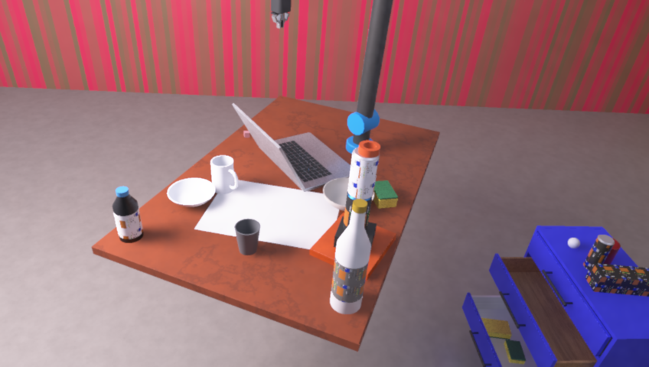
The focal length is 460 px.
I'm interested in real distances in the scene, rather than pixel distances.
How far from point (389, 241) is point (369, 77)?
0.591 metres

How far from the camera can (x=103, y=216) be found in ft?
8.322

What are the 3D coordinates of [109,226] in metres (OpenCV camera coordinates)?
(-1.166, 0.235, 2.472)

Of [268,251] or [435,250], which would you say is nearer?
[268,251]

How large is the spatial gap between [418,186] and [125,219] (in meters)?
0.926

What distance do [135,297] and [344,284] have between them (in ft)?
4.679

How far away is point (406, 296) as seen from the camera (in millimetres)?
2214

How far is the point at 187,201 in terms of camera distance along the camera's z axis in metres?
1.389

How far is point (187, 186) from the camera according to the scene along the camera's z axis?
1435 mm

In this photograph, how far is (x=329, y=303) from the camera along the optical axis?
1.104 metres

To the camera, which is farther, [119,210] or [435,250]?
[435,250]

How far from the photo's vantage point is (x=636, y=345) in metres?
1.383

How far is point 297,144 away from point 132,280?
1.114m

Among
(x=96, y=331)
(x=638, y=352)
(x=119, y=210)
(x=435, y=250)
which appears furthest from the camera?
(x=435, y=250)

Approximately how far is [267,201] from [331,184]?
214mm

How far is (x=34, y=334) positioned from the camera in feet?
6.188

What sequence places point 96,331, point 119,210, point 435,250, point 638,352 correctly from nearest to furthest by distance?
point 119,210
point 638,352
point 96,331
point 435,250

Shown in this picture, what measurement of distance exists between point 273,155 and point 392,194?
1.363 feet

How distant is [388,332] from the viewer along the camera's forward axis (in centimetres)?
202.9

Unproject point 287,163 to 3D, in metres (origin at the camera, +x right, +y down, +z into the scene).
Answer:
(-0.112, -0.061, 1.375)

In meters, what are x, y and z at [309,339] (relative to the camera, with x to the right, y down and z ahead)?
(-0.064, 0.673, 1.968)

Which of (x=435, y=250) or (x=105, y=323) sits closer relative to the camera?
(x=105, y=323)

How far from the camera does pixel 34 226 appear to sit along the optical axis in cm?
242.8
